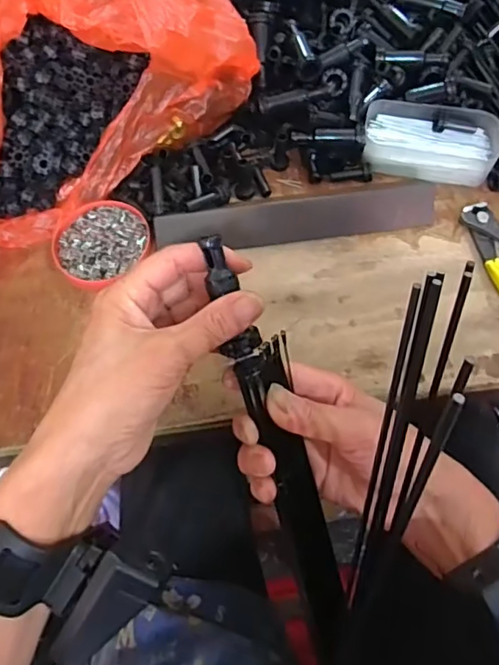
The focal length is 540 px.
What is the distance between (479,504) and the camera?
0.33m

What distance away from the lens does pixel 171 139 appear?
0.45 metres

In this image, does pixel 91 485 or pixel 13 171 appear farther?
pixel 13 171

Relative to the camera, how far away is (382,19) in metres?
0.50

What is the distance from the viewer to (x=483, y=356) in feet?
1.38

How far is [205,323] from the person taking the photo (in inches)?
10.87

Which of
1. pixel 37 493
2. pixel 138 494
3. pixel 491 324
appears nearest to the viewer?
pixel 37 493

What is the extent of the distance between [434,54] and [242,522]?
1.521 ft

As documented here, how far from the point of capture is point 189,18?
366 millimetres

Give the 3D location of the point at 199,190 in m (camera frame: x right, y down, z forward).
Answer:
(-0.045, -0.128, 0.459)

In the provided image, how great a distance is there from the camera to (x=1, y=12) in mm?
422

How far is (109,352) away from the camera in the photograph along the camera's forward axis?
26.7 centimetres

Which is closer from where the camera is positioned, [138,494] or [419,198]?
[419,198]

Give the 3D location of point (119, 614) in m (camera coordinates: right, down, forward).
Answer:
(-0.064, 0.133, 0.281)

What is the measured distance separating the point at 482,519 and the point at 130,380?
217 millimetres

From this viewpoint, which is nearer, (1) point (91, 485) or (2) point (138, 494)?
(1) point (91, 485)

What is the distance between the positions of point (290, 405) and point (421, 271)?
20.9 cm

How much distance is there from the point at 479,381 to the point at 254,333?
0.677ft

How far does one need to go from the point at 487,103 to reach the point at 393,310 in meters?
0.23

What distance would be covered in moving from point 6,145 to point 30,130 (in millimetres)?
25

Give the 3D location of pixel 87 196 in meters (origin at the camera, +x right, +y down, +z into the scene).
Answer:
(-0.141, -0.120, 0.450)

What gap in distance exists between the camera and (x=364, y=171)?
0.48 metres

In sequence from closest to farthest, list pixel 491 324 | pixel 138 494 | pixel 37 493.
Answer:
pixel 37 493 → pixel 491 324 → pixel 138 494
